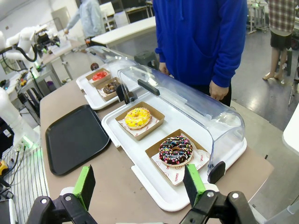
Input: What's the length of the vector from the dark sprinkled donut at (176, 150) to the yellow donut at (137, 118)? A rough figure will do. Tell me briefly.
Output: Straight line: 197mm.
Input: What's the length of the vector from the spot at (144, 26) to the spot at (196, 121)? A rough figure will do. Tell me briefly.
Output: Straight line: 2031mm.
Input: What's the length of the vector from the spot at (24, 179) to the spot at (246, 65)? A rough figure will do. Tell me briefly.
Output: Straight line: 2980mm.
